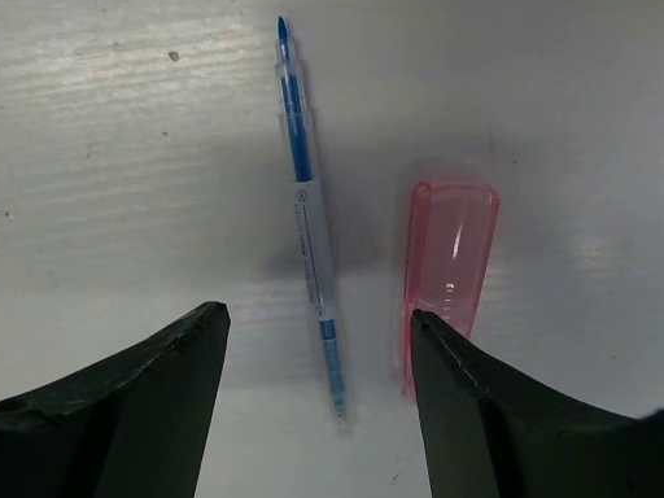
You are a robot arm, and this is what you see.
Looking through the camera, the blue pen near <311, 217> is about 0.165 m away.
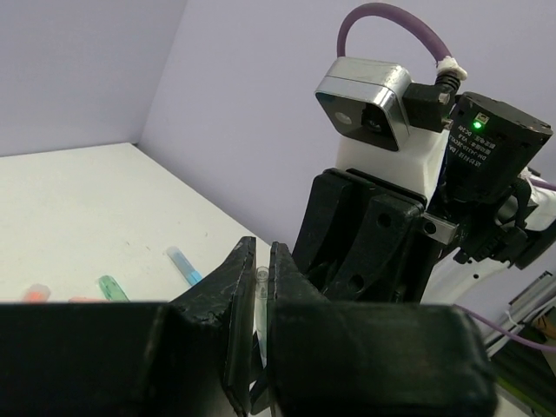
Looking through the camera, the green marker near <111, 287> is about 0.508 m away.
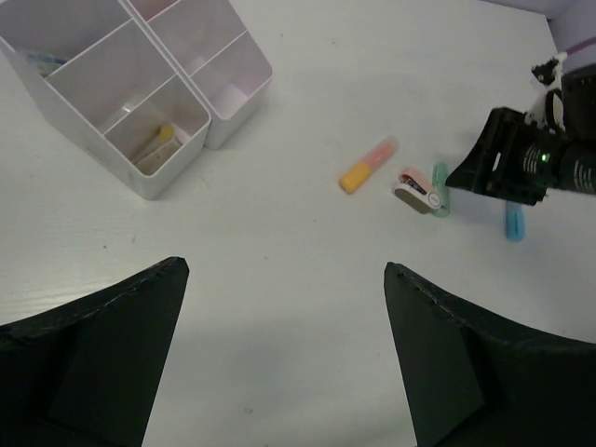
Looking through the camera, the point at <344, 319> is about 0.435 m away.
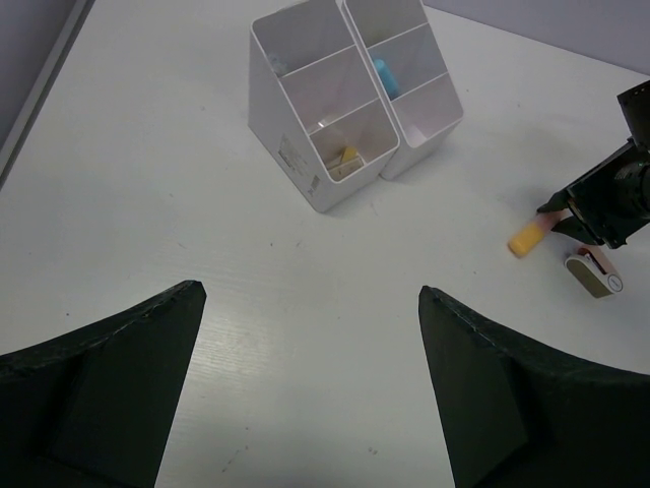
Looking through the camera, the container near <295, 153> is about 0.397 m away.
